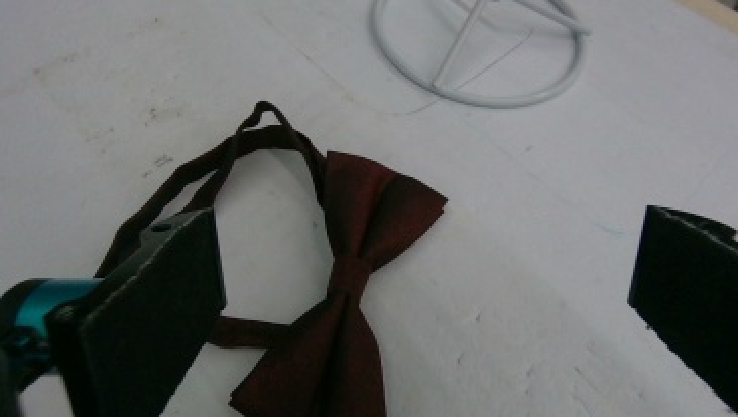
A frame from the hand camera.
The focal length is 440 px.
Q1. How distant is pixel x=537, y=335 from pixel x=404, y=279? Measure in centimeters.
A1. 6.1 centimeters.

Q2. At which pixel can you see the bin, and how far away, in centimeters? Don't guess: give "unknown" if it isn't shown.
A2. unknown

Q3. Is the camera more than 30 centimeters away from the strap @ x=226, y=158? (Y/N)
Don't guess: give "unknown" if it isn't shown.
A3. N.

